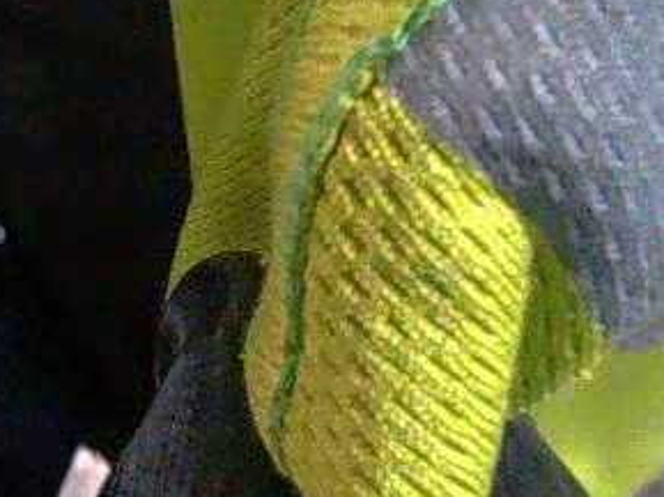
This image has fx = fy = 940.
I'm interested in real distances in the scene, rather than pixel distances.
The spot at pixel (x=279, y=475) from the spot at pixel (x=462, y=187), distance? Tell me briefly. 0.023m or so.
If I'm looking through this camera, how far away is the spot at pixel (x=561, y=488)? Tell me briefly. About 0.067m from the camera.
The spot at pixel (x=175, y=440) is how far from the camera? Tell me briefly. 0.064m from the camera.
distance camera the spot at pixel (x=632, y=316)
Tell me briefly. Roughly 0.057m.
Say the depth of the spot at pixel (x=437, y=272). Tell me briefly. Looks like 0.052m.
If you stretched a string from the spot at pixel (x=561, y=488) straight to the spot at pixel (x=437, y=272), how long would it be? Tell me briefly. It comes to 0.025m.
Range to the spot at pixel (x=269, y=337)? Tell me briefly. Its depth is about 0.057m.
